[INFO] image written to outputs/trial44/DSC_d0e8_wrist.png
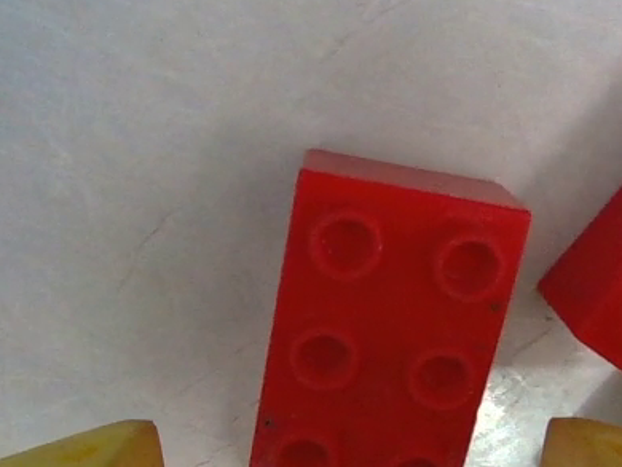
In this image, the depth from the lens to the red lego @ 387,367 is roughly 0.089m.
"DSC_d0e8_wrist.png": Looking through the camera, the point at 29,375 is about 0.113m away.
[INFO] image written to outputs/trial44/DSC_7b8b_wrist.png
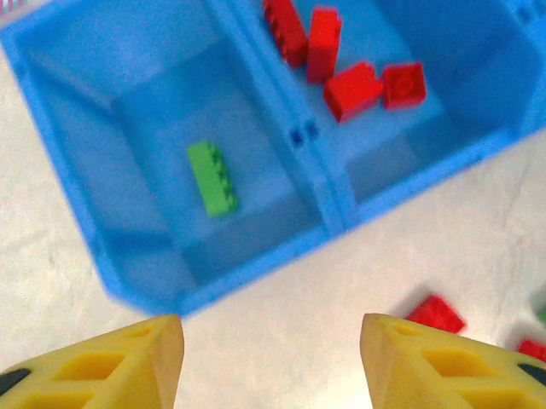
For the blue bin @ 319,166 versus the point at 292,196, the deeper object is the point at 292,196.
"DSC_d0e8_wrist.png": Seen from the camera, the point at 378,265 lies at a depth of 0.085m.
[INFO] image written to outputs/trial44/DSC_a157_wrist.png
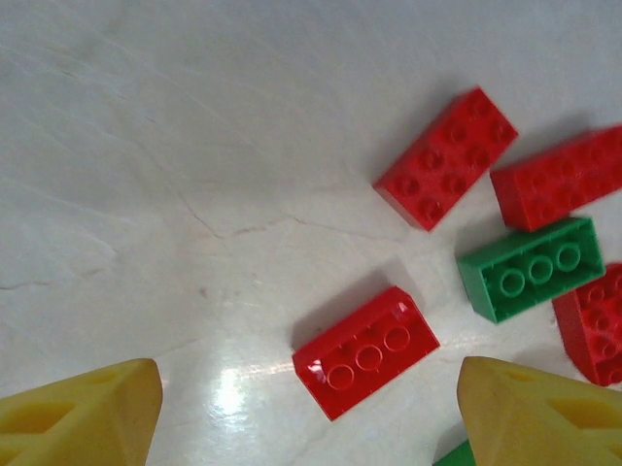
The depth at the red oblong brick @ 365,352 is 0.183m.
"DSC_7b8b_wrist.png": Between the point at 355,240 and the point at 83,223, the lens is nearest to the point at 83,223.
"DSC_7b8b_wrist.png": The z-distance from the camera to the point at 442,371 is 0.070m.
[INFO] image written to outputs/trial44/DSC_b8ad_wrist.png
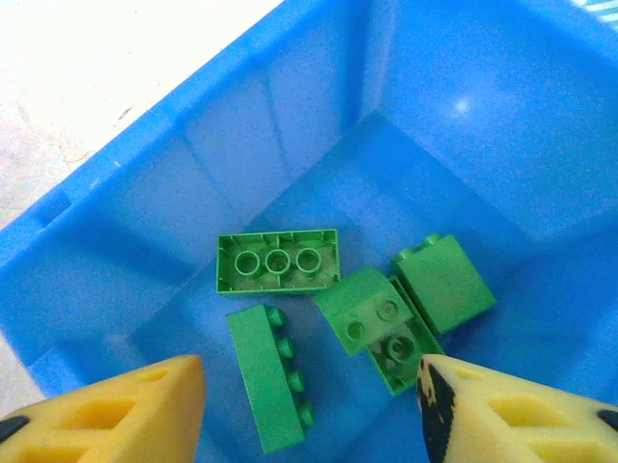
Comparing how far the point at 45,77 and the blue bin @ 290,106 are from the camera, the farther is the point at 45,77.
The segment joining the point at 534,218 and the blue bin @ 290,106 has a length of 0.141m.
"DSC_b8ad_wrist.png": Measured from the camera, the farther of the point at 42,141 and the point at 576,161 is the point at 42,141.
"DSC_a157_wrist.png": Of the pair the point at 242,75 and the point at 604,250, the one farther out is the point at 604,250.
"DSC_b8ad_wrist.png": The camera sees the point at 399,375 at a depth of 0.181m.
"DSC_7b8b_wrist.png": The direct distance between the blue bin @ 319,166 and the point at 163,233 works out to 0.170m.
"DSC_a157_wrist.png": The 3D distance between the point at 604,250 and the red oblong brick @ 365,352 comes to 0.154m.
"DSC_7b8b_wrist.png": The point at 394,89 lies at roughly 0.288m from the camera.
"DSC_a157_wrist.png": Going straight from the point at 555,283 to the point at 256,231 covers 0.153m.
